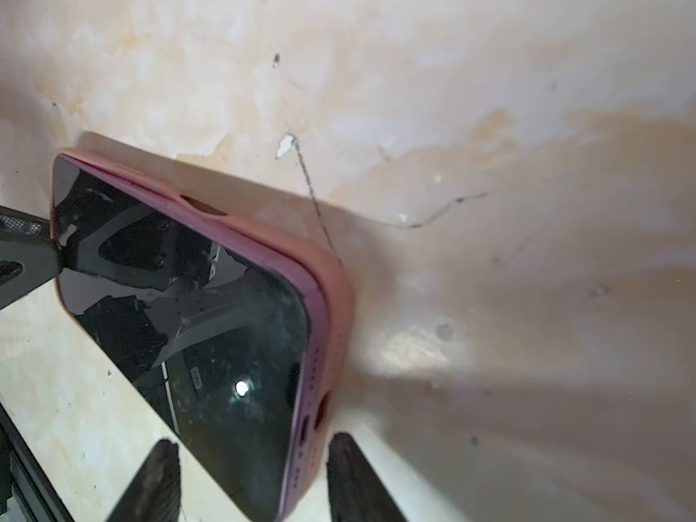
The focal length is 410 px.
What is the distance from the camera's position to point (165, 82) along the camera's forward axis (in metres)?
0.125

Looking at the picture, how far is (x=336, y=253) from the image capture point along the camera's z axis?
0.347 feet

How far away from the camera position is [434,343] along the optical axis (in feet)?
0.323

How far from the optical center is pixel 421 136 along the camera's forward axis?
9.0cm

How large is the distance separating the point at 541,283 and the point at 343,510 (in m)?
0.055

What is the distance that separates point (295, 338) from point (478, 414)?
40 mm

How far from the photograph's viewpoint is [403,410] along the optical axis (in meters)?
0.106

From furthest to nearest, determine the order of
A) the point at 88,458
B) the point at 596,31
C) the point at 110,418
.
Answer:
the point at 88,458 > the point at 110,418 > the point at 596,31

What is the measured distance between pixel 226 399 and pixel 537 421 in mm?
71

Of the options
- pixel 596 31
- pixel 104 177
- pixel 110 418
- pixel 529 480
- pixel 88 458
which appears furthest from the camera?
pixel 88 458

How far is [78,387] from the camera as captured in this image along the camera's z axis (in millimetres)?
200

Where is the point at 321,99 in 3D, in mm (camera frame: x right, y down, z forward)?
(-7, -37, 99)

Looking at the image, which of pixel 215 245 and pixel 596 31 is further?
pixel 215 245

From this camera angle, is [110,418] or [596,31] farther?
[110,418]

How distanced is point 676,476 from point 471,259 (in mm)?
43

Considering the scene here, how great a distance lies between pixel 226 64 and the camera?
0.365ft

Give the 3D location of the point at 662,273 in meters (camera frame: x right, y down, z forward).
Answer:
(0.047, 0.001, 0.078)

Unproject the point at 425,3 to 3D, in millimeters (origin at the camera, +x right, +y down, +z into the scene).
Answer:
(15, -49, 85)

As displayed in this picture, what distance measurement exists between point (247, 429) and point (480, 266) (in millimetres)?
68

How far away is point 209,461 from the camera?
0.122 m

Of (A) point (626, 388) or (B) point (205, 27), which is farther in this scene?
(B) point (205, 27)

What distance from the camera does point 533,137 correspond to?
0.268ft

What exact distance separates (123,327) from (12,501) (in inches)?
11.16
